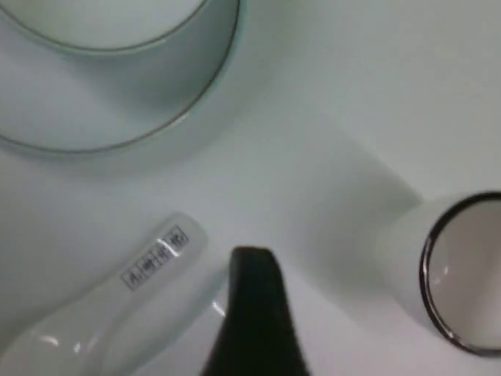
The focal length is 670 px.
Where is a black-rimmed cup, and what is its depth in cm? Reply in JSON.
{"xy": [480, 266], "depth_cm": 35.4}
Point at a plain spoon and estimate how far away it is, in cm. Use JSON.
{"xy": [163, 340], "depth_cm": 36.1}
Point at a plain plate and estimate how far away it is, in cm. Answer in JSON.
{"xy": [12, 100], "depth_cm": 35.0}
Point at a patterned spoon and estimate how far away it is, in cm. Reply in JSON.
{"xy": [130, 280], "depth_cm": 35.2}
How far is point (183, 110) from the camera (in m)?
0.36
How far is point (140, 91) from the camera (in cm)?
35.9
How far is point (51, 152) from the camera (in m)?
0.35
